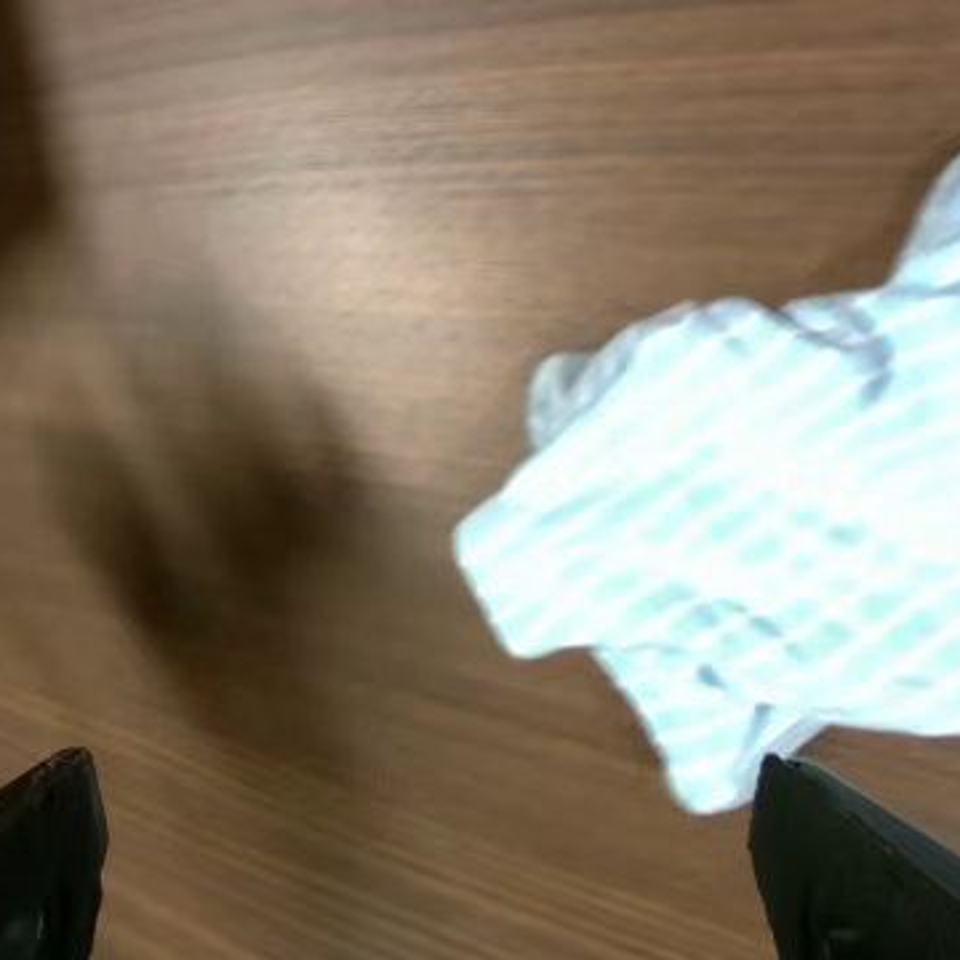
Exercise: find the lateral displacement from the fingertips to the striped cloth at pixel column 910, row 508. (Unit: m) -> 0.111 m to the right
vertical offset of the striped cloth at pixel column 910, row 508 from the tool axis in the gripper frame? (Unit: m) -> 0.022 m down
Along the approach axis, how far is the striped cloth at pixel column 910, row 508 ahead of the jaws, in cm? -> 11.6 cm
